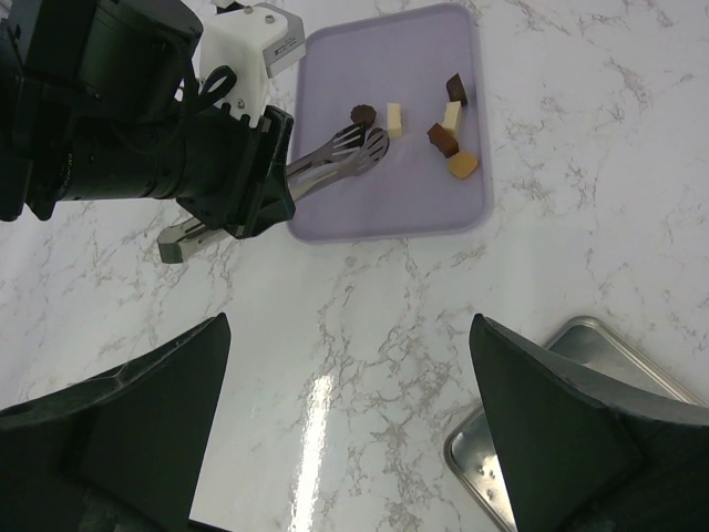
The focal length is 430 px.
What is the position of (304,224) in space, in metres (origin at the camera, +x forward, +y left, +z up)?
(0.496, 0.055, 0.049)

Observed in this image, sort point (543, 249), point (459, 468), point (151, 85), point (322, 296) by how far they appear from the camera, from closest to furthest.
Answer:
point (151, 85) < point (459, 468) < point (543, 249) < point (322, 296)

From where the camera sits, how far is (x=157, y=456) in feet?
0.316

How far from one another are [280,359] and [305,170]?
19.7 cm

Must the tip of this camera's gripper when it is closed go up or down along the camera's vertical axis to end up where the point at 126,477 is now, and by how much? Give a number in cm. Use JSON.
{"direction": "down", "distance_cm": 2.0}

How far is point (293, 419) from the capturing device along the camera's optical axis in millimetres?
433

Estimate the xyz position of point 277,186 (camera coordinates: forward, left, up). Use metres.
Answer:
(0.354, 0.061, 0.066)

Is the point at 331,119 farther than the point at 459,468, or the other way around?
the point at 331,119

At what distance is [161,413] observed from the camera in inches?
3.83

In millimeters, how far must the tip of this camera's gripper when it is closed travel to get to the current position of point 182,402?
59

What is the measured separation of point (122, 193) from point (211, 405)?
0.549 ft

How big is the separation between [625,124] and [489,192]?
0.153 meters

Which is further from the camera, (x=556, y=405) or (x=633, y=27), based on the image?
(x=633, y=27)

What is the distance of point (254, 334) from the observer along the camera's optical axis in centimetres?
47.3

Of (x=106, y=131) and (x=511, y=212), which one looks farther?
(x=511, y=212)

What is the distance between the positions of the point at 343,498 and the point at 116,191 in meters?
0.325

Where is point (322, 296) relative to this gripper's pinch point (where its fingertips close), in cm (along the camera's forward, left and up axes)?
(31.7, 3.0, -1.1)

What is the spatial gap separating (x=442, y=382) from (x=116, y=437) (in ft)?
1.177

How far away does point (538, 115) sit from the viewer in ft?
1.523

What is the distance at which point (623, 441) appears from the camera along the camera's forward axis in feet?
0.212

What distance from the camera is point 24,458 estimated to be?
0.058 meters

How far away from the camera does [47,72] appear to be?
18.6 centimetres

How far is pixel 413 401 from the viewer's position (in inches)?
16.05

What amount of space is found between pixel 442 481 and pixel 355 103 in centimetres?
42.6

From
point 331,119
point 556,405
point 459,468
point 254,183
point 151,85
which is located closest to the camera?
point 556,405

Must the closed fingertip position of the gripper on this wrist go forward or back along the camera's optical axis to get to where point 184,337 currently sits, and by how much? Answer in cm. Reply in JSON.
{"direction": "back", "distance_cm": 2.8}

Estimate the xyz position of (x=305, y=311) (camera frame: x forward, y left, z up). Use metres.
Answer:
(0.465, 0.051, -0.048)
